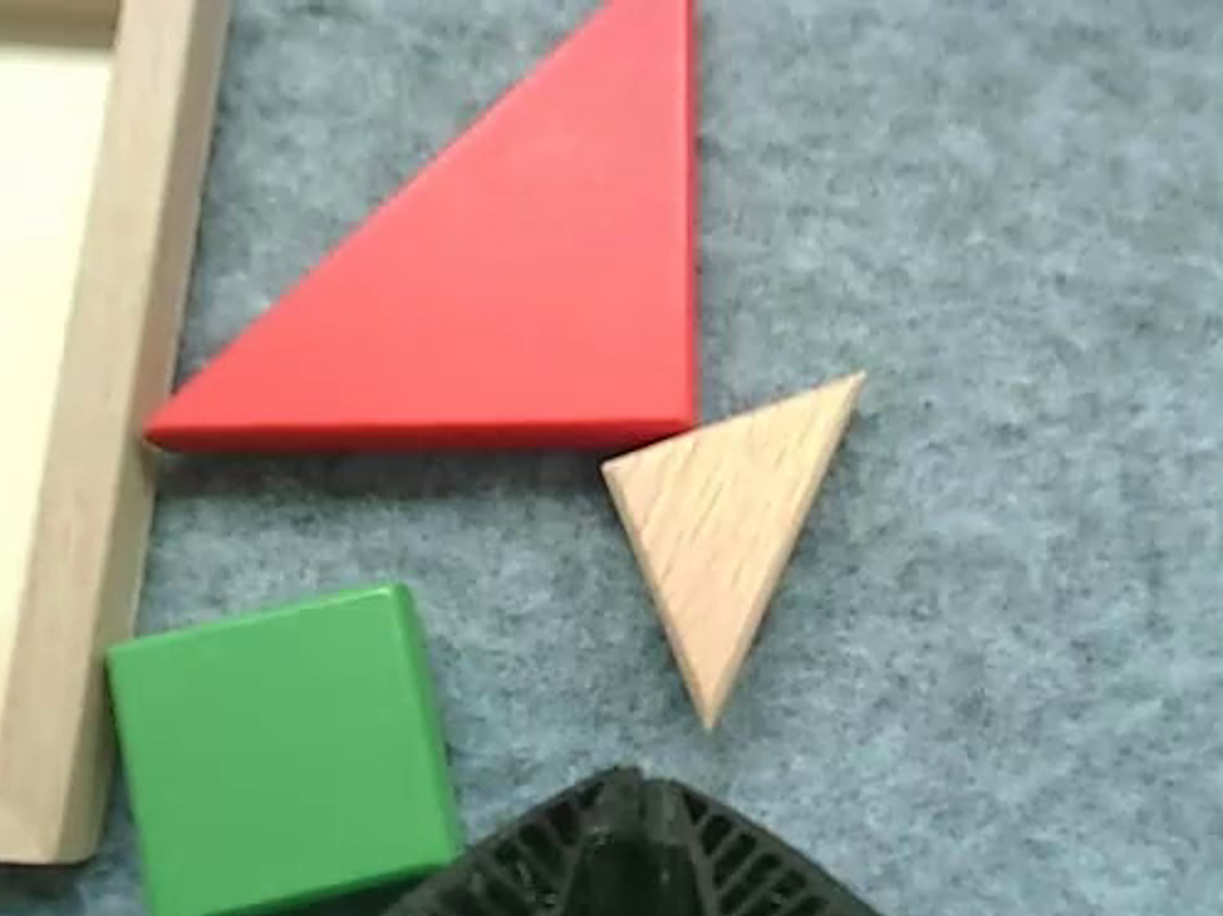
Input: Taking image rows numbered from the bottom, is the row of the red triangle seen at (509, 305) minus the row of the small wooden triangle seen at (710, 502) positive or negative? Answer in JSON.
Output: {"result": "positive"}
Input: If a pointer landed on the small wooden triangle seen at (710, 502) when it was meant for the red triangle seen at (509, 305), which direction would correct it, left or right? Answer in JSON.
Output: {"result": "left"}
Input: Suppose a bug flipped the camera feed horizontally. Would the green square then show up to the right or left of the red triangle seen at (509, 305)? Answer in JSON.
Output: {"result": "right"}
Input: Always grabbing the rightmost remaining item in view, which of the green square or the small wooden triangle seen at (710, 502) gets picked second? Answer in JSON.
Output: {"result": "the green square"}
